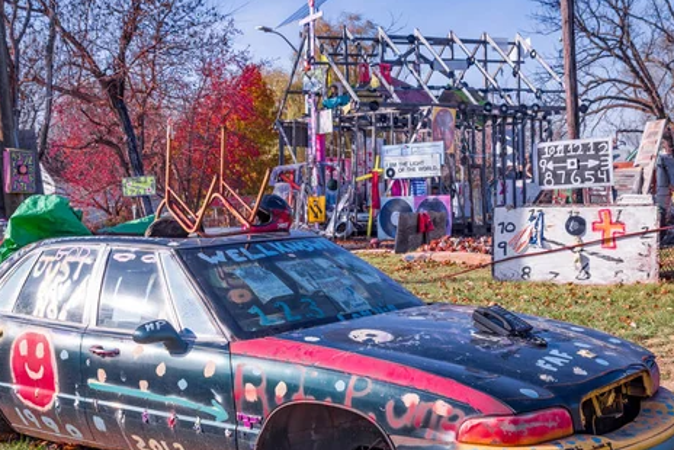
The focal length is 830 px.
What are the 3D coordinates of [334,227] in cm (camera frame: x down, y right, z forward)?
(6, -6, 2306)

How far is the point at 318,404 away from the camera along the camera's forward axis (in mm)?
3749

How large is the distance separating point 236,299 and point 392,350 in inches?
38.4

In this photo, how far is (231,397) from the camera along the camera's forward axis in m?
4.01

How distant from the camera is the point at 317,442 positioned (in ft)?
13.3

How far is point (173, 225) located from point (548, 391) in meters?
2.77

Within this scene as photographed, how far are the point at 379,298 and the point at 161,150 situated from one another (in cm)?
2221

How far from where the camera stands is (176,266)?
4490mm

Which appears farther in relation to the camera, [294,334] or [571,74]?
[571,74]

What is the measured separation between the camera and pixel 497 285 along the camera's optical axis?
12.2 meters

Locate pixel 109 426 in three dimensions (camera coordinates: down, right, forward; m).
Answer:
(1.10, -1.24, 4.50)

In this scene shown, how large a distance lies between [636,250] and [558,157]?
245 cm

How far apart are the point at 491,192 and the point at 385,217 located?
444 cm

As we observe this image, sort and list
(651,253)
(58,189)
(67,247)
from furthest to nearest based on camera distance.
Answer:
(58,189)
(651,253)
(67,247)

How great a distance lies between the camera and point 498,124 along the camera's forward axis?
2598 cm

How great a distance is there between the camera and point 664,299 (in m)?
10.1

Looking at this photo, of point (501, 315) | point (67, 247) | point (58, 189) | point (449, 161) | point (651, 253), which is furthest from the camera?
point (58, 189)

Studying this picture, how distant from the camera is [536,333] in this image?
4.31 m

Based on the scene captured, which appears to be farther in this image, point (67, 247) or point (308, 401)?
point (67, 247)

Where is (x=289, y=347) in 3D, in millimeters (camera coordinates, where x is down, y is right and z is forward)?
(584, -225, 3950)

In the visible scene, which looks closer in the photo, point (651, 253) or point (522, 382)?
point (522, 382)

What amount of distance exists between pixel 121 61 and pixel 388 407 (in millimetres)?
17976

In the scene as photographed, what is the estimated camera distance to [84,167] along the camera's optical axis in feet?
97.9
